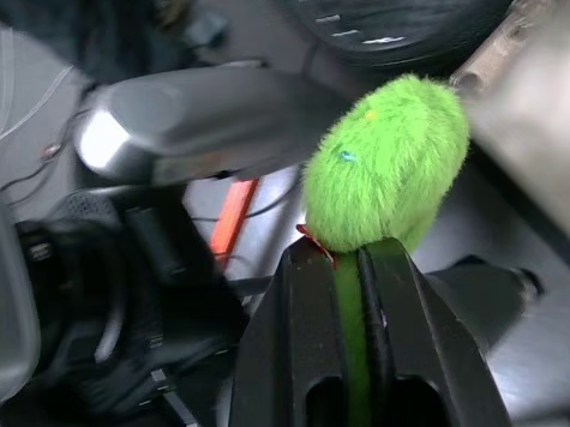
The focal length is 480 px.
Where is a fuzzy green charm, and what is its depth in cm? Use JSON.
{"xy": [382, 173], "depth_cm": 8.5}
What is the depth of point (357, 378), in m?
0.07
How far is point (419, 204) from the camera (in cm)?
9.2
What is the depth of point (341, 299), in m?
0.08
